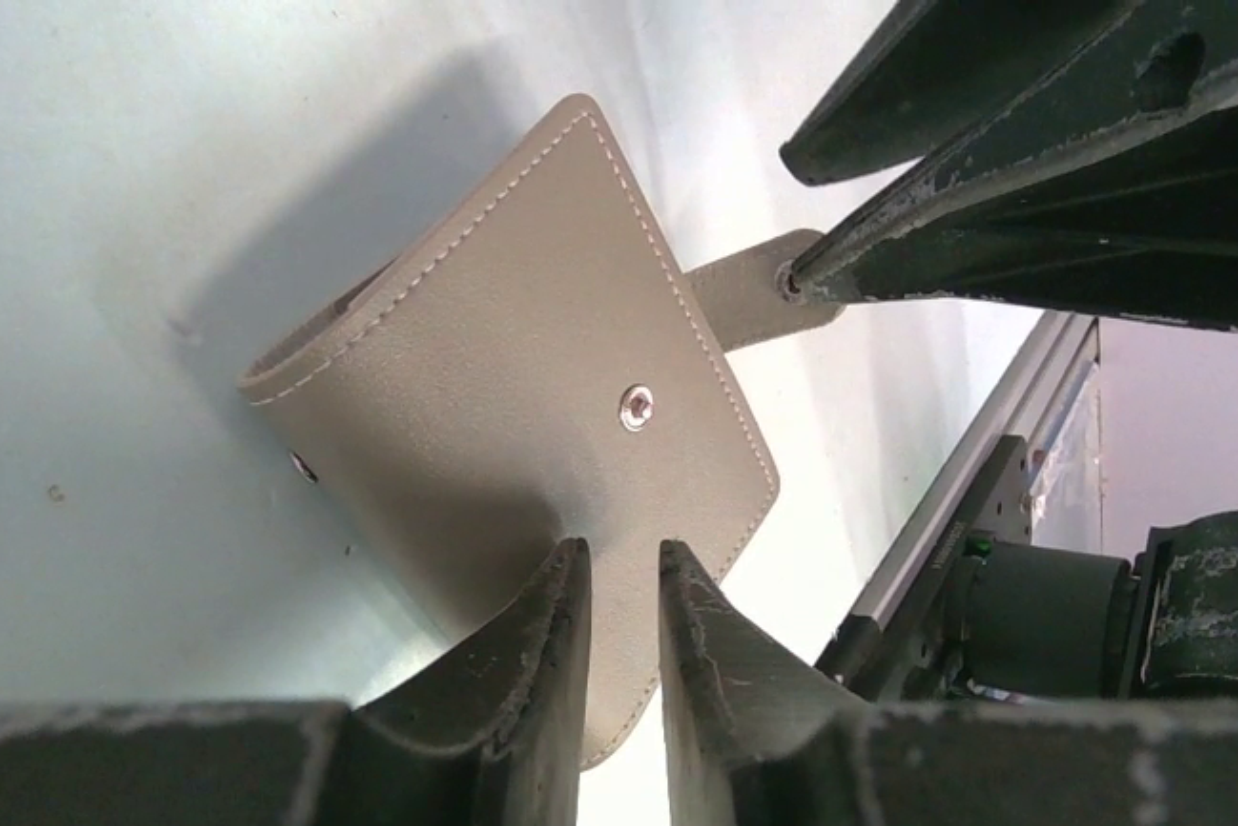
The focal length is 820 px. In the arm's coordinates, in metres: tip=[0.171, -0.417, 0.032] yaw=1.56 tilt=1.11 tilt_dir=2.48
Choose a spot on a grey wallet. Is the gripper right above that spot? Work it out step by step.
Grey wallet: at (498, 399)
Going straight down, the gripper lands at: (525, 542)
Offset right in the image ≈ -0.023 m
Offset up in the image ≈ 0.029 m
Image right, in the arm's axes = (cos(yaw), sin(yaw)) = (cos(1.56), sin(1.56)) = (0.011, 1.000)
Image up, in the arm's axes = (-sin(yaw), cos(yaw)) = (-1.000, 0.011)
Move = offset right × image right + offset up × image up = -0.023 × (0.011, 1.000) + 0.029 × (-1.000, 0.011) = (-0.029, -0.023) m
Goal = tip + move = (0.171, -0.417) + (-0.029, -0.023) = (0.142, -0.440) m
Length of the move = √((-0.029)² + (-0.023)²) = 0.037 m
Lined up (within 0.02 m)? 0.037 ≥ 0.02, so no
